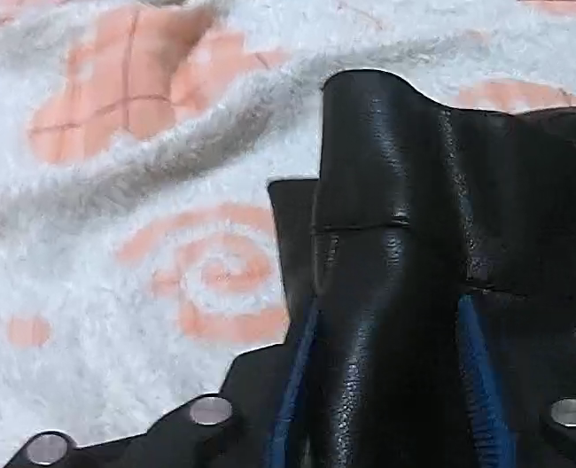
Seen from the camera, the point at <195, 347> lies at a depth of 17.0 cm.
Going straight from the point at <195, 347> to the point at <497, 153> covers 11.1 cm.
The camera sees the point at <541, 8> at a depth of 29.3 cm.
